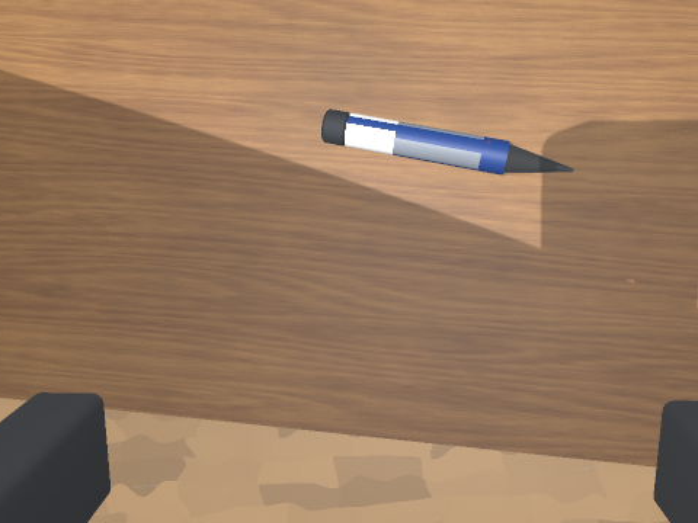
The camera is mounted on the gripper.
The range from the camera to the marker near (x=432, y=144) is 221 millimeters.
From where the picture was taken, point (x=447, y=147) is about 220 millimeters away.
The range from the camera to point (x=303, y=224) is 237 millimeters.
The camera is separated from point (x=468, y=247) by 229 millimeters.
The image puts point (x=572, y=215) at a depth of 224 millimeters.
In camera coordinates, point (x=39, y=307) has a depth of 249 millimeters.
